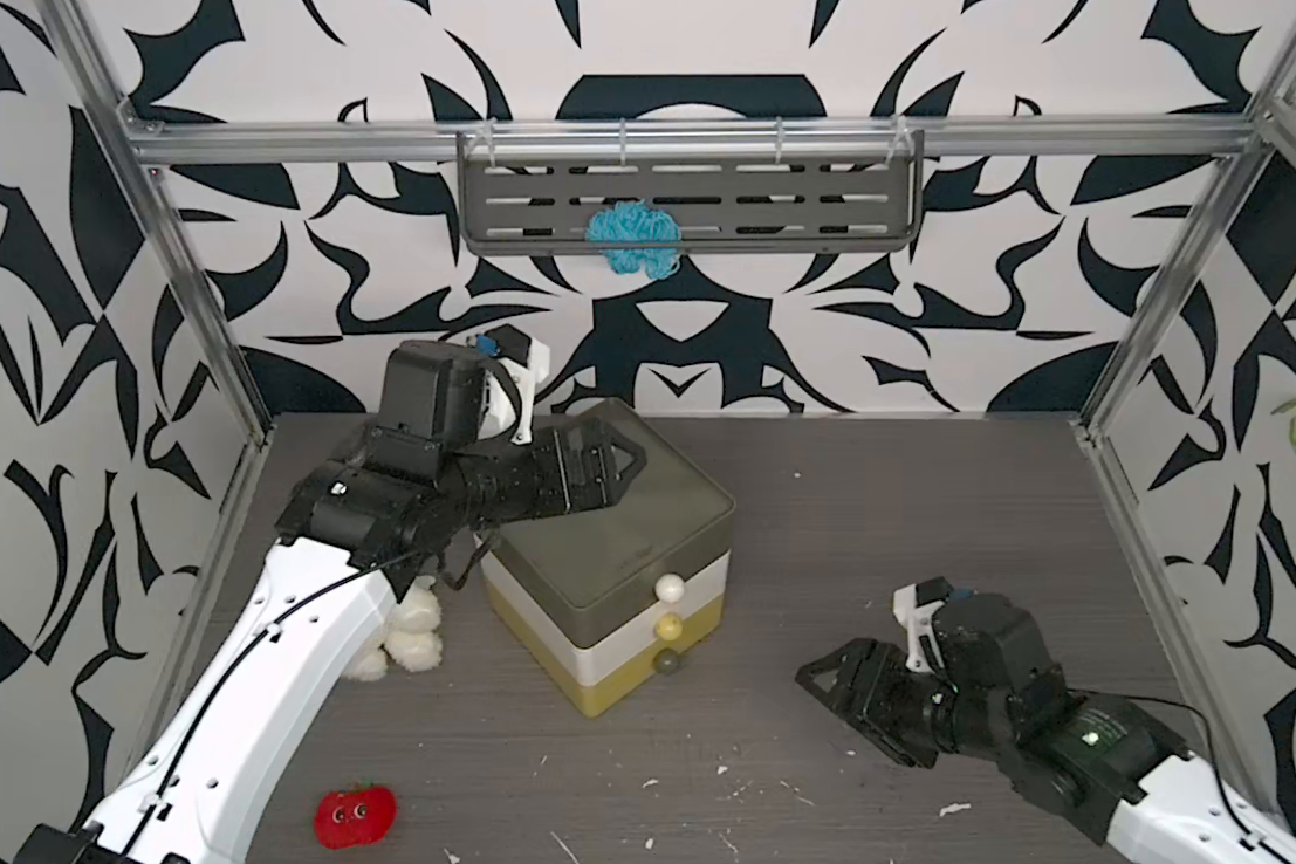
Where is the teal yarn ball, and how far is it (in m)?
(635, 237), 0.931 m
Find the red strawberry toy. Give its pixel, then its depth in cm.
(357, 814), 84.7 cm
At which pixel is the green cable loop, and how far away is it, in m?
(1289, 412), 0.886 m
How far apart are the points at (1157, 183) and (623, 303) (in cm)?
63.1
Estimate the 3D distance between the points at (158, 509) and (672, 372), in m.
0.653
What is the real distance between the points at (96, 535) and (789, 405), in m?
0.871
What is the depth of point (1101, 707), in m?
0.574
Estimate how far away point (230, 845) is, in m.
0.427
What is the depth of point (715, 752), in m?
0.924
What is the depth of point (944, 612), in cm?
62.2
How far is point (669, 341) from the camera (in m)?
1.178
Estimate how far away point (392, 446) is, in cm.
55.6
